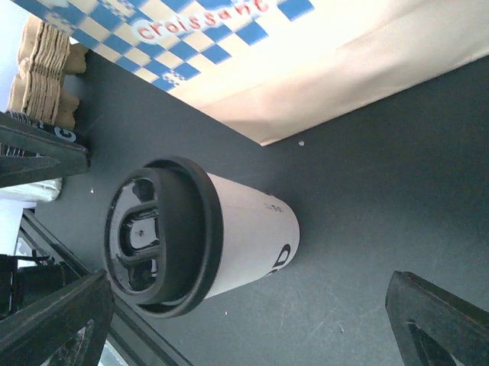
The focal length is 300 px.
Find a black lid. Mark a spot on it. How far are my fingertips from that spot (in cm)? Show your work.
Where the fingertips would meet: at (250, 287), depth ≈ 9.6 cm
Black lid: at (163, 245), depth ≈ 13.3 cm
Forward = object depth - fingertip depth = 13.3 - 9.6 = 3.7 cm
Right of the fingertips ≈ -3.7 cm
Down from the fingertips ≈ -0.6 cm
Distance = √(forward² + right² + down²) = √(3.7² + (-3.7)² + (-0.6)²) = 5.3 cm
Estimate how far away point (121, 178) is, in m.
0.417
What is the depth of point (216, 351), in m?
0.269
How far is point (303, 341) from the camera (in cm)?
21.8
